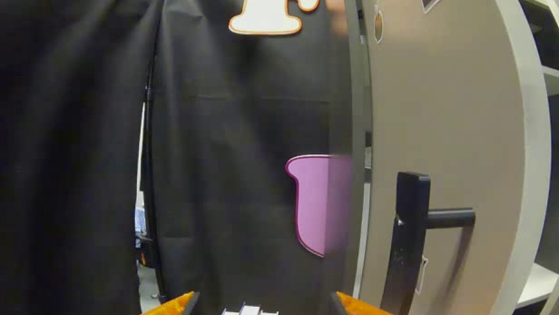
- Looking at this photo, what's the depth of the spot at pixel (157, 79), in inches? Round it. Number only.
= 25
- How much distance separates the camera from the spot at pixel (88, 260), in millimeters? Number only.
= 479
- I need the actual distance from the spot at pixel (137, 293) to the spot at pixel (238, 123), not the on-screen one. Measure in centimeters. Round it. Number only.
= 54
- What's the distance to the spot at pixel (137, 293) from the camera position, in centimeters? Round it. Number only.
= 57
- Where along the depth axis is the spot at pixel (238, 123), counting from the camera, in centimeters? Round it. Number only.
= 68
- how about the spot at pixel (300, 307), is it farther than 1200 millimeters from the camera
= No
